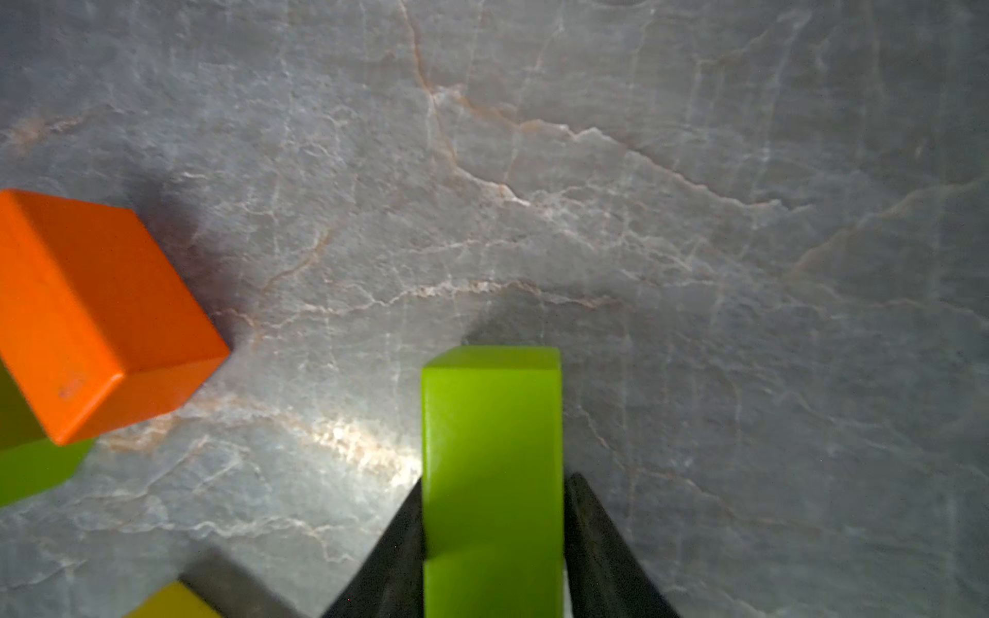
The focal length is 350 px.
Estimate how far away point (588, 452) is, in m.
0.098
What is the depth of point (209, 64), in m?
0.116
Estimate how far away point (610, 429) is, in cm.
9.7
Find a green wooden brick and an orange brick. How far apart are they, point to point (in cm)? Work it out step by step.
Green wooden brick: at (482, 542), depth: about 7.4 cm
Orange brick: at (111, 344), depth: about 8.7 cm
Offset in the image plane: about 10.1 cm
Depth offset = 8.7 - 7.4 = 1.3 cm
Straight-line distance = sqrt(offset in the image plane^2 + depth offset^2) = sqrt(10.1^2 + 1.3^2) = 10.2 cm
